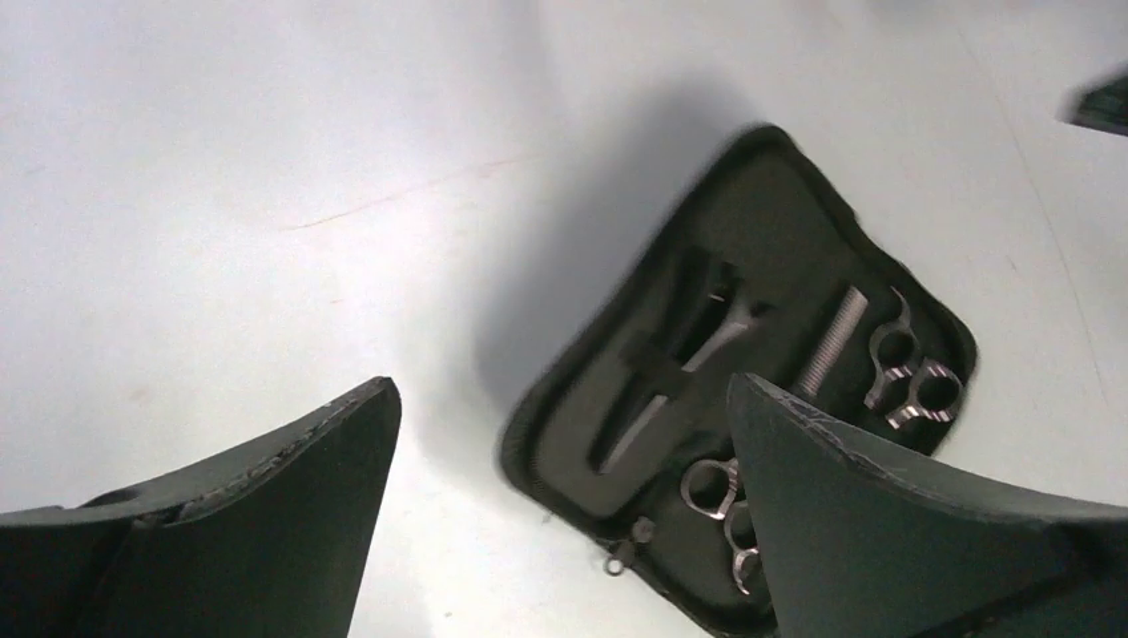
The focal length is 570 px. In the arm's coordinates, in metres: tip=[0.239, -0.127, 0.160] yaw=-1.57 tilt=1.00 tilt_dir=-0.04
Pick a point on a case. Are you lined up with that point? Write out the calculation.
Case: pixel (734, 302)
Where the gripper would land if lowered straight down: (550, 392)
Offset right in the image ≈ 0.088 m
Offset up in the image ≈ 0.042 m
Image right, in the arm's axes = (cos(yaw), sin(yaw)) = (cos(-1.57), sin(-1.57)) = (0.001, -1.000)
Image up, in the arm's axes = (-sin(yaw), cos(yaw)) = (1.000, 0.001)
Move = offset right * image right + offset up * image up = 0.088 * (0.001, -1.000) + 0.042 * (1.000, 0.001) = (0.042, -0.088) m
Target = tip + move = (0.239, -0.127) + (0.042, -0.088) = (0.281, -0.215) m
Distance to move = sqrt(0.042^2 + (-0.088)^2) = 0.098 m
Lined up (within 0.02 m)? 0.098 >= 0.02, so no
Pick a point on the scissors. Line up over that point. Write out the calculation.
Scissors: pixel (894, 344)
Where the gripper would land if lowered straight down: (550, 392)
Offset right in the image ≈ 0.185 m
Offset up in the image ≈ 0.024 m
Image right, in the arm's axes = (cos(yaw), sin(yaw)) = (cos(-1.57), sin(-1.57)) = (0.001, -1.000)
Image up, in the arm's axes = (-sin(yaw), cos(yaw)) = (1.000, 0.001)
Move = offset right * image right + offset up * image up = 0.185 * (0.001, -1.000) + 0.024 * (1.000, 0.001) = (0.024, -0.185) m
Target = tip + move = (0.239, -0.127) + (0.024, -0.185) = (0.263, -0.312) m
Distance to move = sqrt(0.024^2 + (-0.185)^2) = 0.187 m
Lined up before moving (within 0.02 m)? 0.187 >= 0.02, so no
